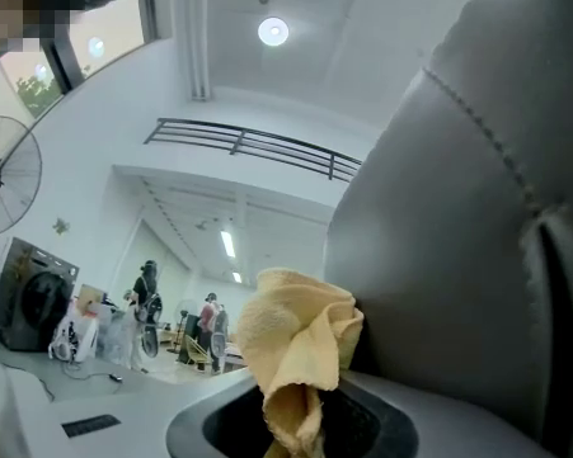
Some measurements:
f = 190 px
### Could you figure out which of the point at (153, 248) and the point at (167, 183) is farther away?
the point at (153, 248)

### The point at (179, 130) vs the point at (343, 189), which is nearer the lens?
the point at (343, 189)

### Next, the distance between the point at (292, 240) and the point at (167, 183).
8.3 ft

